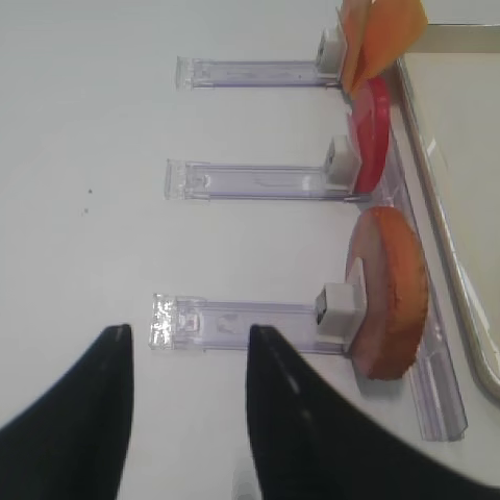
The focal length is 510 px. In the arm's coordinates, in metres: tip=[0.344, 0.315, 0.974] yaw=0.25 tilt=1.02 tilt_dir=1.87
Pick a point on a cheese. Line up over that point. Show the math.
Cheese: at (378, 31)
Spot straight below the gripper: (215, 496)
Error right in the image ≈ 0.152 m
Error up in the image ≈ 0.334 m
Image right, in the arm's axes = (cos(yaw), sin(yaw)) = (cos(0.25), sin(0.25)) = (0.969, 0.247)
Image up, in the arm's axes = (-sin(yaw), cos(yaw)) = (-0.247, 0.969)
Move = error right × image right + error up × image up = 0.152 × (0.969, 0.247) + 0.334 × (-0.247, 0.969) = (0.065, 0.361) m
New position = tip + move = (0.344, 0.315) + (0.065, 0.361) = (0.409, 0.676) m
Distance to move = √(0.065² + 0.361²) = 0.367 m
Lined up to begin with (within 0.02 m)? 0.367 ≥ 0.02, so no
